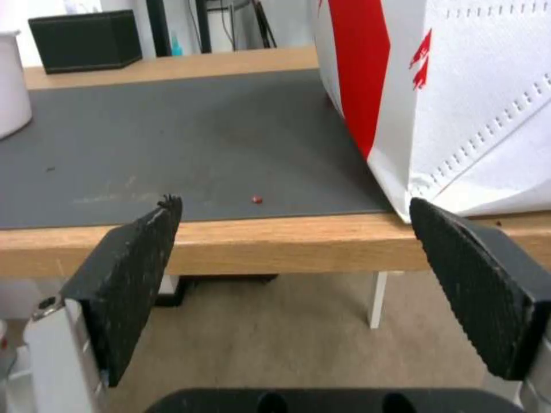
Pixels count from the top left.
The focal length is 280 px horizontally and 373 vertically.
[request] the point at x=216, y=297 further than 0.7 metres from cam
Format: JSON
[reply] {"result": true}
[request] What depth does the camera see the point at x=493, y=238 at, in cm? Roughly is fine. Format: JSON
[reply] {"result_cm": 9}
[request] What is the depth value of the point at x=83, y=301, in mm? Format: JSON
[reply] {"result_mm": 70}
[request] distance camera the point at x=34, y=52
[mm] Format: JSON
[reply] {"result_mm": 802}
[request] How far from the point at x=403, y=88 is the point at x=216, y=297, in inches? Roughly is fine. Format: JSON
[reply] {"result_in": 44}
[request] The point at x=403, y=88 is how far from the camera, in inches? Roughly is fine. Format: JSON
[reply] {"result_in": 7}
